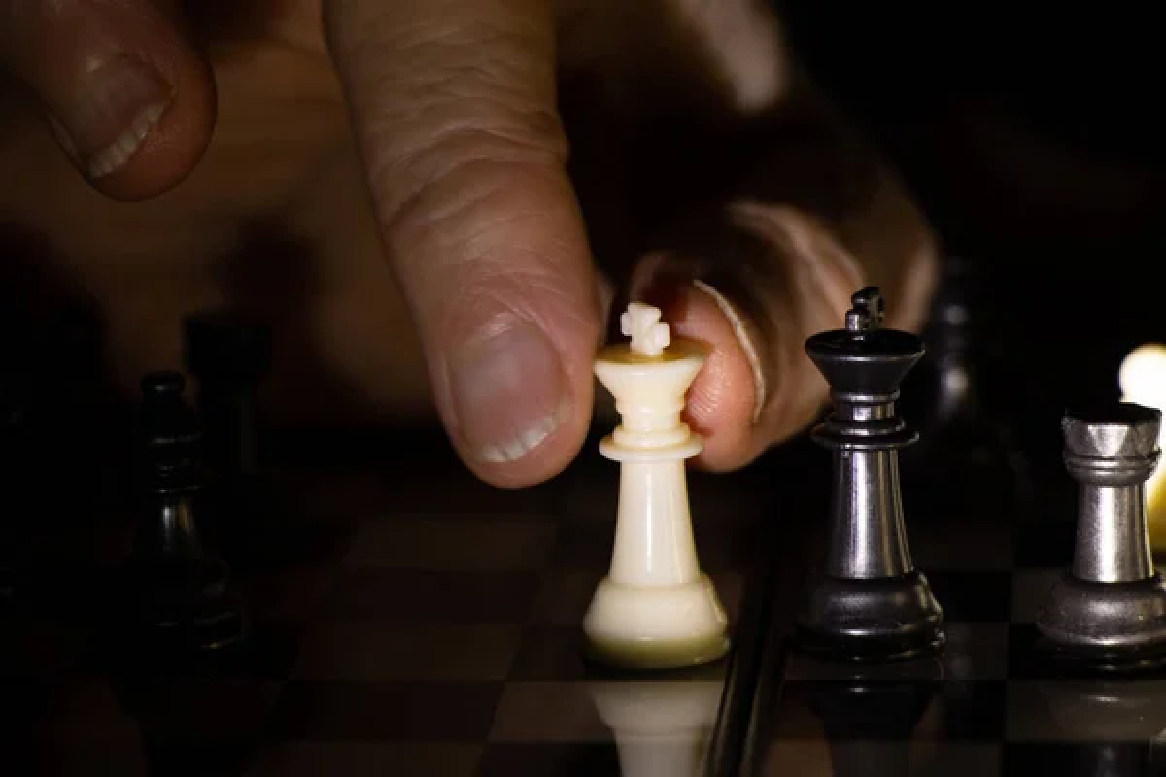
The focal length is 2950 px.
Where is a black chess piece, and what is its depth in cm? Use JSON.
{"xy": [865, 498], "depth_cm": 30.7}
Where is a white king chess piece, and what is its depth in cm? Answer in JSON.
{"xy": [653, 509], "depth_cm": 31.0}
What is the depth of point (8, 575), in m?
0.337
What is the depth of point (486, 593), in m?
0.331
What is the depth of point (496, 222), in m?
0.331
